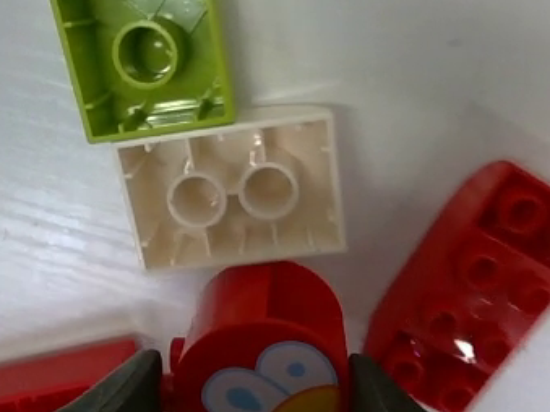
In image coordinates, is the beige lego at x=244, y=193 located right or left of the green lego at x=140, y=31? right
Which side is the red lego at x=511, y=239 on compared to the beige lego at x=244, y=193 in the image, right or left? right
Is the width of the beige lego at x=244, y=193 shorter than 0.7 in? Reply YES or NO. NO
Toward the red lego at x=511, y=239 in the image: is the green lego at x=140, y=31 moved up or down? down
